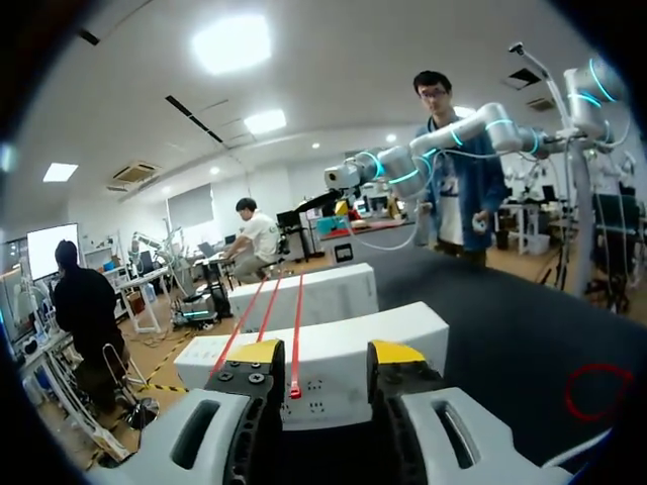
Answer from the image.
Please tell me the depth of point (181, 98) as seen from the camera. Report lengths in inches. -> Around 58 in.
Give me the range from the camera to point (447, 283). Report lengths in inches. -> Around 19 in.
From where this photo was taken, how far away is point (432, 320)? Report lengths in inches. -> Around 7 in.
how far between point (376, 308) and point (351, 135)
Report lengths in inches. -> Around 172 in.
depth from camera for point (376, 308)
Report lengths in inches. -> Around 16 in.
